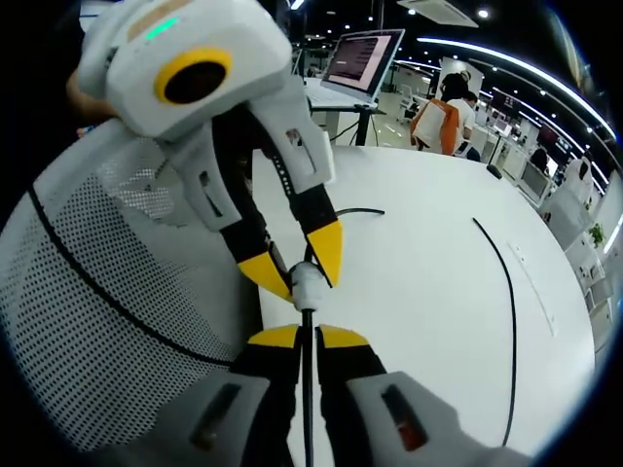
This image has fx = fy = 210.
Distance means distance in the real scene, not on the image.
The spot at (323, 98) from the spot at (301, 201), distance?
=> ~18.1 inches.
Tell me the distance between the camera and the spot at (242, 206).
=> ~4.4 inches.
Would you say the spot at (355, 349) sits under 1 inch away from the camera? True or false?
=> False.
Camera-to-spot at (256, 242) range?
=> ~4.8 inches.
